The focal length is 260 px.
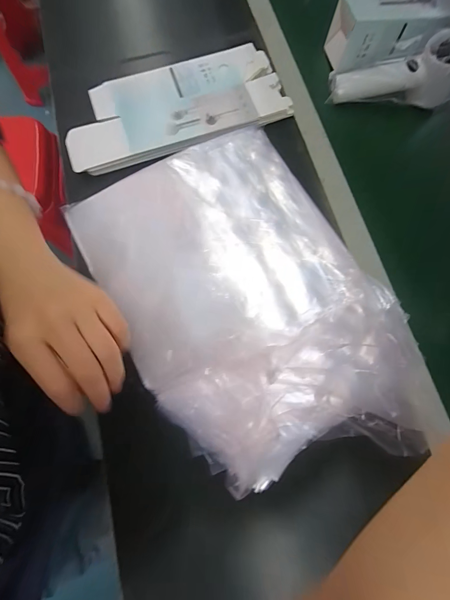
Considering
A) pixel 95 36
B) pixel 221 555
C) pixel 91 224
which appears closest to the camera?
pixel 221 555

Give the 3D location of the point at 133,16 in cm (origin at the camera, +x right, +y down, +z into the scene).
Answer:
(-22.8, -71.4, 64.7)

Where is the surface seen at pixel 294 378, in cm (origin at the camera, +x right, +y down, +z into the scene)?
(6.7, 7.4, 24.7)

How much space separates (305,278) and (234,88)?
10.58 inches

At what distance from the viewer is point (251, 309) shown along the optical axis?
0.249 meters

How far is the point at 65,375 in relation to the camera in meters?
0.181

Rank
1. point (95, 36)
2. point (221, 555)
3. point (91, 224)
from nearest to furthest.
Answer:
point (221, 555) < point (91, 224) < point (95, 36)

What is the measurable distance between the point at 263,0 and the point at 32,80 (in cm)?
112.8

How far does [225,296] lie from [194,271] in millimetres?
42

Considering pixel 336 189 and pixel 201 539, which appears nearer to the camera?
pixel 201 539

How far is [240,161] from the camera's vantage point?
30.7cm

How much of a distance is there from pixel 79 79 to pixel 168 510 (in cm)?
118.6

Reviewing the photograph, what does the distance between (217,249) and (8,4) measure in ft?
4.485

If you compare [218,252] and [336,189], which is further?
[336,189]

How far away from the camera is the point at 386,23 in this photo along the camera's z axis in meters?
0.312

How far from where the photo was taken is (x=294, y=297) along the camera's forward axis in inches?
9.81

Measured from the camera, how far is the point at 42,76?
1014mm

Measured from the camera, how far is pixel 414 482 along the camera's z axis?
0.514 ft

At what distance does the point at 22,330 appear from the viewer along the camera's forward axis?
174 millimetres

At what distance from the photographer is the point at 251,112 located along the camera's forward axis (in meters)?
0.320

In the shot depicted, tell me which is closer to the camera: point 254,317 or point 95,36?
point 254,317

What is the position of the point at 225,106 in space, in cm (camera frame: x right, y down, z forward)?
(0.1, -24.2, 32.1)

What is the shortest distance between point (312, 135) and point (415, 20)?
178 mm
